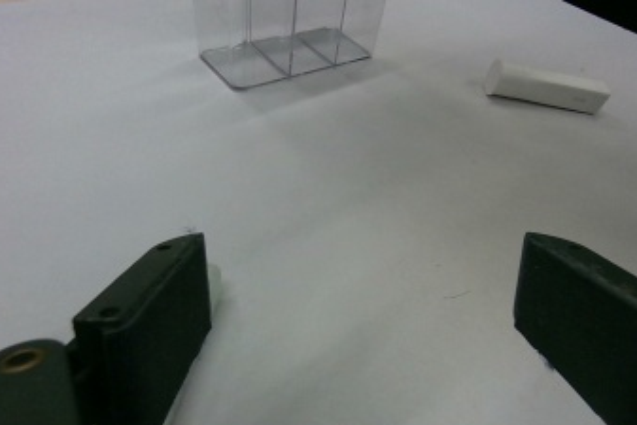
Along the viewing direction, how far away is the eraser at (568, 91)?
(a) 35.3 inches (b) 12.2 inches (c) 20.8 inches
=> (b)
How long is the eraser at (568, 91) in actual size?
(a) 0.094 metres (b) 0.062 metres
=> (a)
